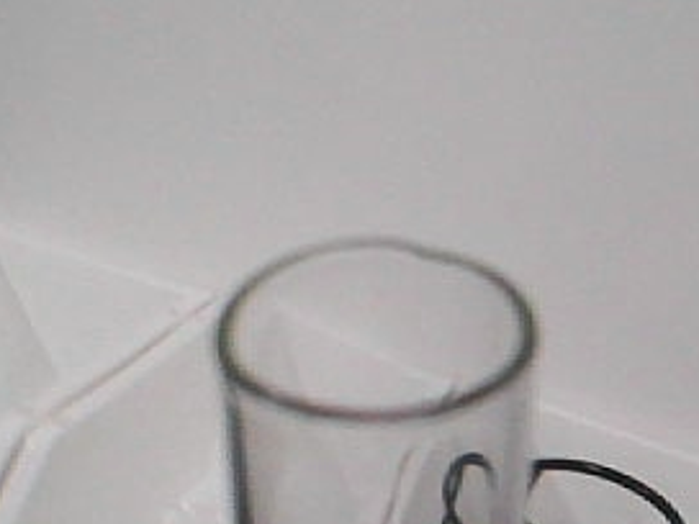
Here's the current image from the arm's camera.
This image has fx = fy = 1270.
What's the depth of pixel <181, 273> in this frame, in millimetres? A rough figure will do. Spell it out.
seven hundred twenty millimetres
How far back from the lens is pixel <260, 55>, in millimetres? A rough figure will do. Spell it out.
six hundred sixty-three millimetres
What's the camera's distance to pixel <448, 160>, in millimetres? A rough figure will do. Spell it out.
six hundred forty-five millimetres
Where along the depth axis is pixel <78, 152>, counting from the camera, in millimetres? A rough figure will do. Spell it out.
seven hundred eighteen millimetres
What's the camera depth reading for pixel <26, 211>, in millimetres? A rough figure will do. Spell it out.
seven hundred forty-two millimetres
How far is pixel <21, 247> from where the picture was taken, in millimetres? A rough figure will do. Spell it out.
seven hundred thirty-eight millimetres
